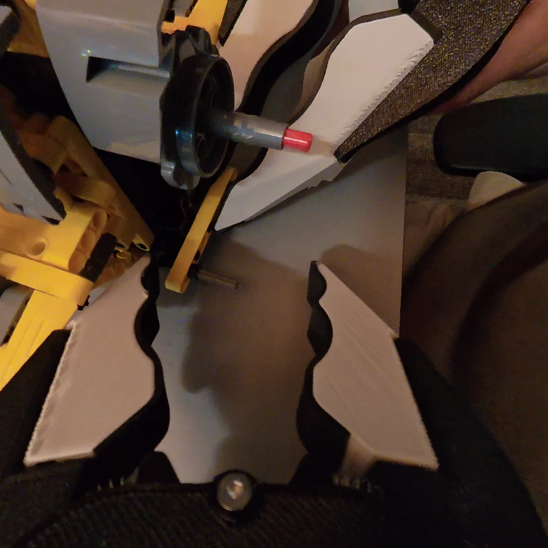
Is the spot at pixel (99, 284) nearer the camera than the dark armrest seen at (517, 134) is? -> yes
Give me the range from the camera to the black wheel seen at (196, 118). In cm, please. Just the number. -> 8.1
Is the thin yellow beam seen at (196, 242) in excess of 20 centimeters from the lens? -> no
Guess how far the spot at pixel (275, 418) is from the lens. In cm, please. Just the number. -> 14.0
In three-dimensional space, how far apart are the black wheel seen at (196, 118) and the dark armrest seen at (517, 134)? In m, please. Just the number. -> 0.341
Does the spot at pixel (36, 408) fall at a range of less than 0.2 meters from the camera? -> yes
